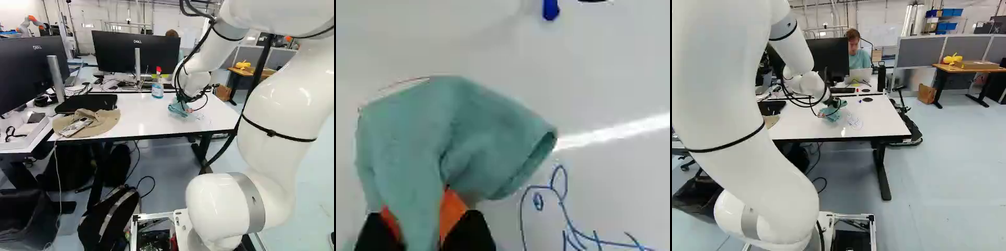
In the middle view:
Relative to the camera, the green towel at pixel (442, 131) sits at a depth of 14.1cm.
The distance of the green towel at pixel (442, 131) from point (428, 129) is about 0.7cm.
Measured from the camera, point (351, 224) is 24.8cm away.
